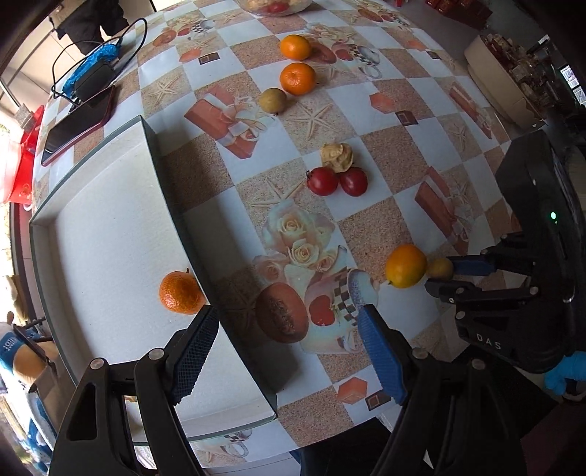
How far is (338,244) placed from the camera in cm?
18.5

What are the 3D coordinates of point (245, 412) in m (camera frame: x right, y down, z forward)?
(-0.038, 0.144, 0.160)

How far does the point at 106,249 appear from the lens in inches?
6.72

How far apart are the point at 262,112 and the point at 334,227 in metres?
0.131

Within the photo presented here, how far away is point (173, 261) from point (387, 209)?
0.195 meters

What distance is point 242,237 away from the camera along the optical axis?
18.2cm

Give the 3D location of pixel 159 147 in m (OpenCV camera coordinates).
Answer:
(-0.128, -0.103, 0.182)

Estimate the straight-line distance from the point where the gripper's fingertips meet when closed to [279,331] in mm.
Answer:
60

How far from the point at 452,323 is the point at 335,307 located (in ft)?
0.458

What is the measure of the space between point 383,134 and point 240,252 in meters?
0.182

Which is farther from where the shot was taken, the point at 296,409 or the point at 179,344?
the point at 296,409

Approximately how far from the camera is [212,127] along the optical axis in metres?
0.185

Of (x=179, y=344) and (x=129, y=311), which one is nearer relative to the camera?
(x=179, y=344)

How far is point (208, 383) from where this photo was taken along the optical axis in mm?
170

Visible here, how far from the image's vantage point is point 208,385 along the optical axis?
0.169 meters

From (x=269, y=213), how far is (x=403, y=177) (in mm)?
135

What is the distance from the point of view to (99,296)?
0.167m

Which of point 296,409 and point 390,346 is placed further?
point 296,409

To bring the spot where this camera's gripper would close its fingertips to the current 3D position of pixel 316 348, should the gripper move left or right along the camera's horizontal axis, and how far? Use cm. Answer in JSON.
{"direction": "right", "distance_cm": 2.5}

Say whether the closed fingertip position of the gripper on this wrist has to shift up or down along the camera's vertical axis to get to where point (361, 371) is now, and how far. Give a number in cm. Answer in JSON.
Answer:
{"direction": "down", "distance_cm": 7.8}

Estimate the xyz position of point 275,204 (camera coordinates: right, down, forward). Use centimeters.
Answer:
(-1.0, -3.7, 18.4)

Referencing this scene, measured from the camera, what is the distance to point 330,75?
0.195m

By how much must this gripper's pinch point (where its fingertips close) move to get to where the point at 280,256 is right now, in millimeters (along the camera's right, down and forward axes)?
(-6, -29, 52)

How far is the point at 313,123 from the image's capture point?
19.0 cm

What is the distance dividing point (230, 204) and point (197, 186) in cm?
3.6
